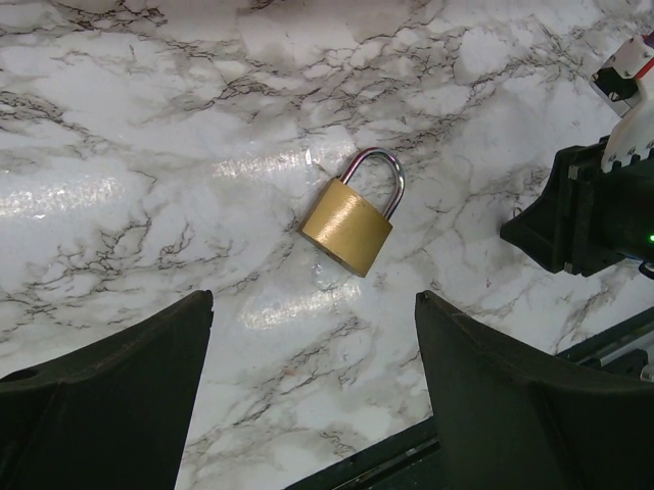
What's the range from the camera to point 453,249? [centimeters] 37.8 centimeters
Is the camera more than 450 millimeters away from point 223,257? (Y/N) N
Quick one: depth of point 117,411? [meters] 0.084 meters
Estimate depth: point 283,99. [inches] 11.7 inches
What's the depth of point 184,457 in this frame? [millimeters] 278 millimeters
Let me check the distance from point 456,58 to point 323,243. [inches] 8.8 inches
